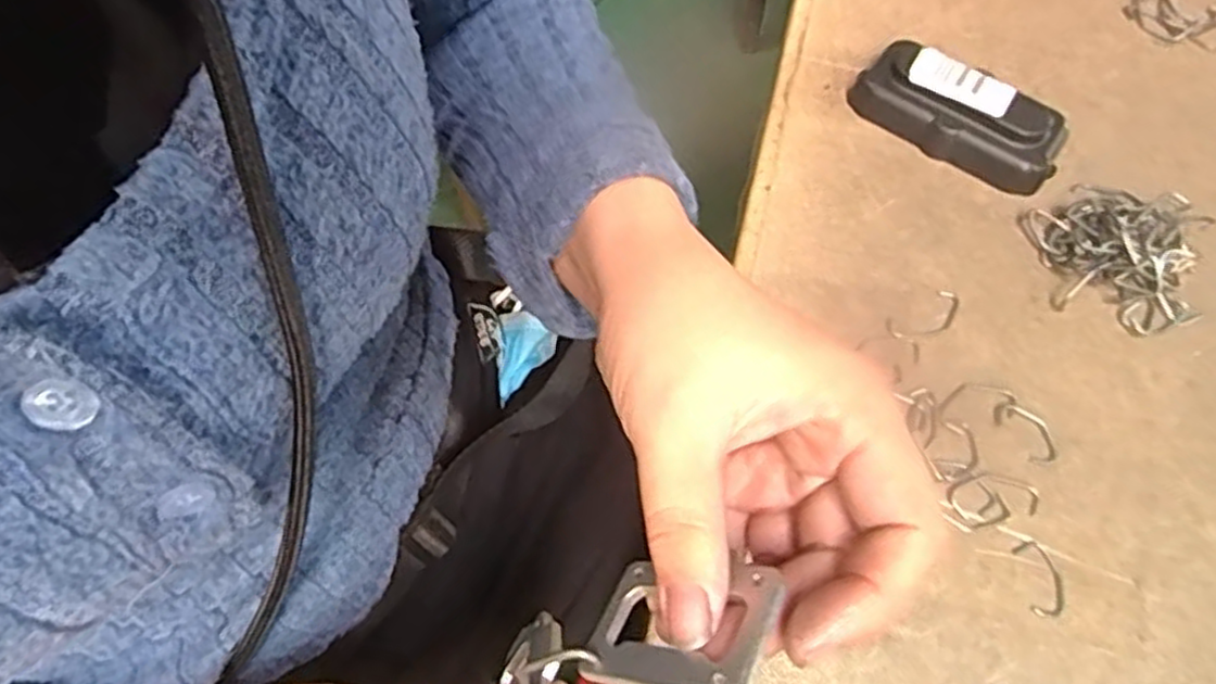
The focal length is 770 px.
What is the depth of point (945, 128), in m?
0.393
